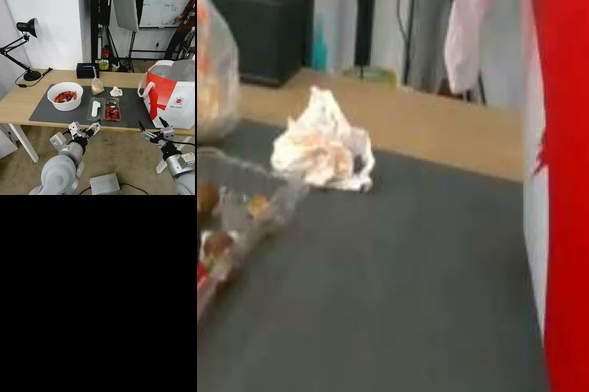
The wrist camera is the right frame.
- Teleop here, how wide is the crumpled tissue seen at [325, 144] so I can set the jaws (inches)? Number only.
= 3.4
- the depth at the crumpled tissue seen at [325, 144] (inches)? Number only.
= 19.1
